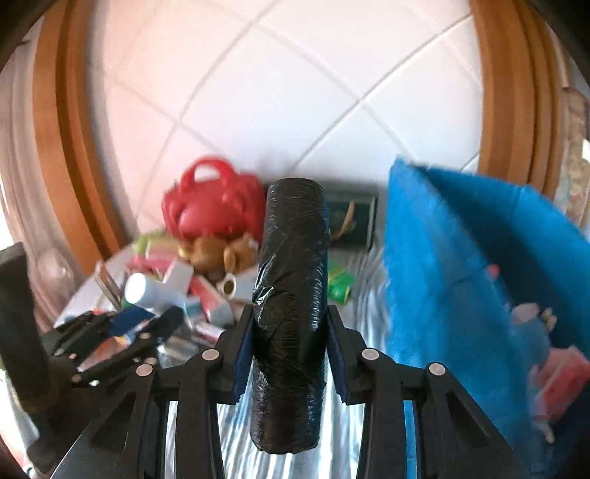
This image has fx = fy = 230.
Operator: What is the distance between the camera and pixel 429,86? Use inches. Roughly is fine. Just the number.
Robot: 18
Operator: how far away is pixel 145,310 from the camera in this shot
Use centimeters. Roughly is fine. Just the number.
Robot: 16
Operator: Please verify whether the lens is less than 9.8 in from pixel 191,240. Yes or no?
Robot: no
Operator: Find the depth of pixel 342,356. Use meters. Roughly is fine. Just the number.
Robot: 0.08
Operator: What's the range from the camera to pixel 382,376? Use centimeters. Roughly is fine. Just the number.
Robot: 6
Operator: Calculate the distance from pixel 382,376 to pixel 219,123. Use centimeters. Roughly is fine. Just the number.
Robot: 76
